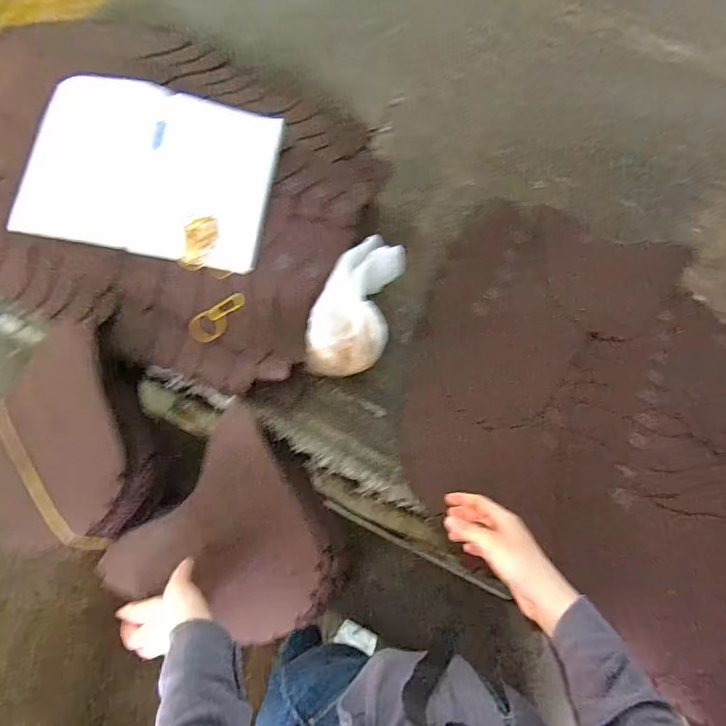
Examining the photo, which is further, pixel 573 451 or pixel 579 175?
pixel 579 175

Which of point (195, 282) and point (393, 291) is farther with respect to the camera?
point (393, 291)

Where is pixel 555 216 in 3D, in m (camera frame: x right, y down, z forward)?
(0.328, -0.251, 0.789)

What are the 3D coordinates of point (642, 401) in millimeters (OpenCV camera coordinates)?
(405, 55, 669)

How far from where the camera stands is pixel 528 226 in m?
0.782

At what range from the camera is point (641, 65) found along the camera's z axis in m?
0.876

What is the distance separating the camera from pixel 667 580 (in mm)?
567

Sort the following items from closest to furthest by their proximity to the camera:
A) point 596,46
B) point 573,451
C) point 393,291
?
point 573,451, point 393,291, point 596,46

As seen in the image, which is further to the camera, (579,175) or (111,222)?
(579,175)

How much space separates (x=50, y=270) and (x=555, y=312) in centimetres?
74.4

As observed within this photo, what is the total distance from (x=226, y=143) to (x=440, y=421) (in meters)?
0.520

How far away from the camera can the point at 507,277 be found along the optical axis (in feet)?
2.467

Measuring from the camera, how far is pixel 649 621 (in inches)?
21.69

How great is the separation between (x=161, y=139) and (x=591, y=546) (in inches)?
32.38

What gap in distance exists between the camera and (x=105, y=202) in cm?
66.6

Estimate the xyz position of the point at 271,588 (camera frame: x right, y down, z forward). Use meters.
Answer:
(-0.110, 0.272, 0.557)

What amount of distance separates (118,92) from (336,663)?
835 mm

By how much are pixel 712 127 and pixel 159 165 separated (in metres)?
0.923

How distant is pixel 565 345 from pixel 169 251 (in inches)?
23.62

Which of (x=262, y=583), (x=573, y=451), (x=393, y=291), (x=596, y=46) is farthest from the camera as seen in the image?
(x=596, y=46)

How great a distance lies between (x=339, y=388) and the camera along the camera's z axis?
0.691m

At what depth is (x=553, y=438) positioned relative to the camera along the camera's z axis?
63.3 cm

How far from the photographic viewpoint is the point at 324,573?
56.2cm
